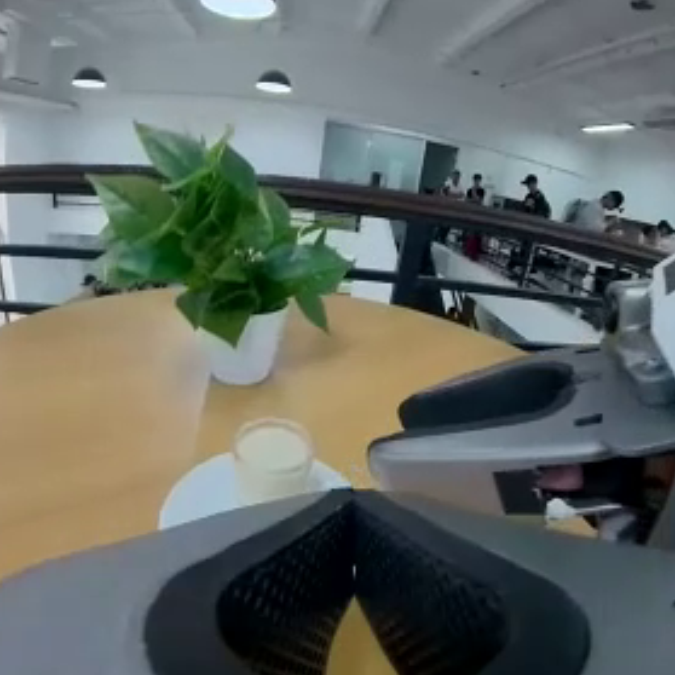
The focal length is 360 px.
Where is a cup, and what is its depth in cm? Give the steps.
Position in the image: (272, 453)
Opposite edges: (236, 464), (313, 453)
Size in the image = sqrt((313 - 236)^2 + (464 - 453)^2) = 78 px
True size: about 4.9 cm
Distance = focal length * true size / size in the image = 360 * 4.9 / 78 = 22.6 cm
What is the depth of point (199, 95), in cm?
507.2
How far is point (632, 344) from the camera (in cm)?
11.5
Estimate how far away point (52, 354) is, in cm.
40.9
